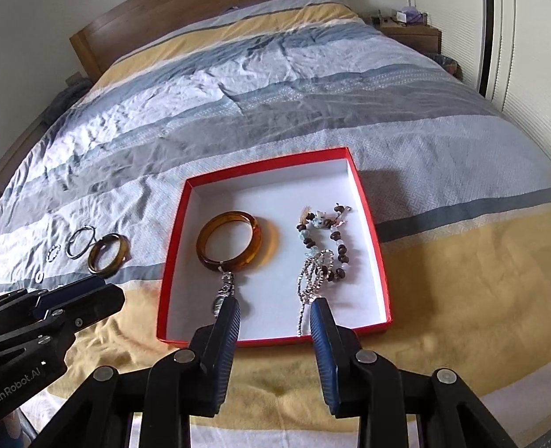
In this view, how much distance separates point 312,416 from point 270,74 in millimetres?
688

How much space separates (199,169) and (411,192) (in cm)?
29.9

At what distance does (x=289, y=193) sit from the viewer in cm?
32.5

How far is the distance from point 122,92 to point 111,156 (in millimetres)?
657

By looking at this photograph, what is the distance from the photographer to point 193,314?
259 millimetres

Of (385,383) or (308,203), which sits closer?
(385,383)

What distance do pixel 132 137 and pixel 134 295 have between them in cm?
46.0

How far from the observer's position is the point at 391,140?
342mm

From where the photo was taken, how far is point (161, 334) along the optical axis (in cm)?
22.1

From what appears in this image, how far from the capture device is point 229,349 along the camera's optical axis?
0.086 m

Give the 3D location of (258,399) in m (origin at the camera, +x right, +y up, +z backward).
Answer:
(-0.014, -0.148, -0.195)

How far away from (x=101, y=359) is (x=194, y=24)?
1.571 metres

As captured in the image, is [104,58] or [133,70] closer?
[133,70]

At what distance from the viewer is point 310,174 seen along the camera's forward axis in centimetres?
32.8

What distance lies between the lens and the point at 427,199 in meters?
0.270

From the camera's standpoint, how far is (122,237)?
355 millimetres

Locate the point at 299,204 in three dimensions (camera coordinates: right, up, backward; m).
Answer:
(0.028, 0.022, -0.312)

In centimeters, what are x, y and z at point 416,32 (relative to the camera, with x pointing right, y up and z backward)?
(82.0, 112.7, -113.3)

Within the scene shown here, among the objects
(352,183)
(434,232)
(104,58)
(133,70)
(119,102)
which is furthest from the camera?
(104,58)

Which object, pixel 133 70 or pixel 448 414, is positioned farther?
pixel 133 70

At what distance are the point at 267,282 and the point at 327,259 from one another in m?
0.063

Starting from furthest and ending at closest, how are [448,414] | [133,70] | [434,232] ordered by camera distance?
[133,70] → [434,232] → [448,414]

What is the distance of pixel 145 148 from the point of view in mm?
515
